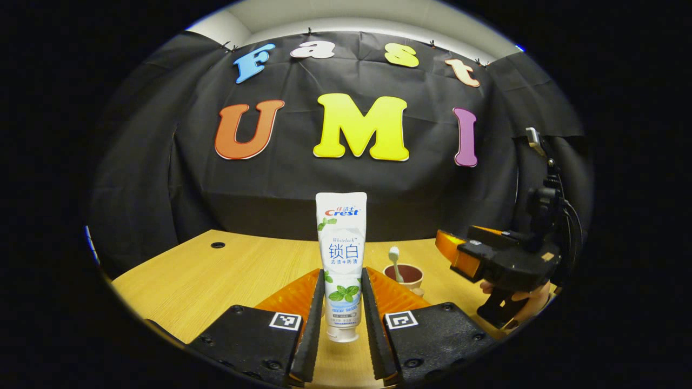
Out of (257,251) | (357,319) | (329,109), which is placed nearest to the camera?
(357,319)

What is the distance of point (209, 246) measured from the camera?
41.5 centimetres

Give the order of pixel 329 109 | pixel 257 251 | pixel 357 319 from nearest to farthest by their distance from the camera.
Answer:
pixel 357 319
pixel 257 251
pixel 329 109

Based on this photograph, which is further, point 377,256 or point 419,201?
point 419,201

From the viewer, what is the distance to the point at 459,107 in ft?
1.821

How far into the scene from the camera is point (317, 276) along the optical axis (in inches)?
4.90

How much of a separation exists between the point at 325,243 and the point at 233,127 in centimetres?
68.0

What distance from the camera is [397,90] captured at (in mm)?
581

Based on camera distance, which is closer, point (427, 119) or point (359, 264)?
point (359, 264)

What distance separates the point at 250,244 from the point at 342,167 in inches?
17.33

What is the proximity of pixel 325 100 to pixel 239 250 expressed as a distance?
66.9cm

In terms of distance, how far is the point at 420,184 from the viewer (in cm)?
60.9

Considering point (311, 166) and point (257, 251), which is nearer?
point (257, 251)

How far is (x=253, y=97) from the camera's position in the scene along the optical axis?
0.536 meters

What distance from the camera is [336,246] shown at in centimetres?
12.1

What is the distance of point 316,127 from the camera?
1.883 ft

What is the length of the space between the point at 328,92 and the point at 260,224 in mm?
637

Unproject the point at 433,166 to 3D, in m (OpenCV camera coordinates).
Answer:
(0.351, -0.137, 0.599)

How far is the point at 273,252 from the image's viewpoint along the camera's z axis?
475 mm

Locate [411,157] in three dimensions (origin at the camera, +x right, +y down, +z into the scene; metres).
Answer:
(0.260, -0.171, 0.605)

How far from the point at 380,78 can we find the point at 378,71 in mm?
58

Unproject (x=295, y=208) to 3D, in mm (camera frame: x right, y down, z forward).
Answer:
(-166, 44, 585)

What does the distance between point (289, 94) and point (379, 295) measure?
0.751 m
